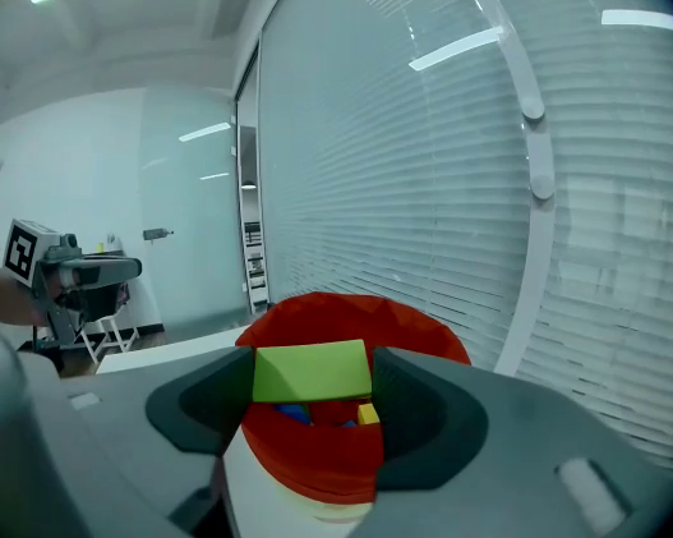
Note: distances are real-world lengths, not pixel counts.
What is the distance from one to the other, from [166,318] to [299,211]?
1767 mm

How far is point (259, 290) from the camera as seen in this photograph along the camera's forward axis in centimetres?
224.7

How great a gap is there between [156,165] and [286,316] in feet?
6.318

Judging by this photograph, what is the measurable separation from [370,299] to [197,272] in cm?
187.7

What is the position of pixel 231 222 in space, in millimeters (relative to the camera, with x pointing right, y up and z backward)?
(-1015, 442, -1669)

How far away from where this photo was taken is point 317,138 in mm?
493

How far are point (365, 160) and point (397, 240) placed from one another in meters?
0.189

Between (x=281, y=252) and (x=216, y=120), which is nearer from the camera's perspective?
(x=281, y=252)

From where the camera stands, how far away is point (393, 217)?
1.187 feet

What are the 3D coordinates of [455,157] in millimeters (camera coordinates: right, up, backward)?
(185, 164, -245)

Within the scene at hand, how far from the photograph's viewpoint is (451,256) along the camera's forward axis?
0.289m

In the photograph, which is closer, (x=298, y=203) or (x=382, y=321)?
(x=382, y=321)

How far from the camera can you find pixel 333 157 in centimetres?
45.9

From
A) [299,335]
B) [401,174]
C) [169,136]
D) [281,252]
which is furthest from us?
[169,136]

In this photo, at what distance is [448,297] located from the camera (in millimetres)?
304

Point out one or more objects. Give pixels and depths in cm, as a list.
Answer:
- green block [312,373]: 9.4 cm

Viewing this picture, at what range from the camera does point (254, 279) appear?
7.111 feet

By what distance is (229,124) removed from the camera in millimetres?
1385
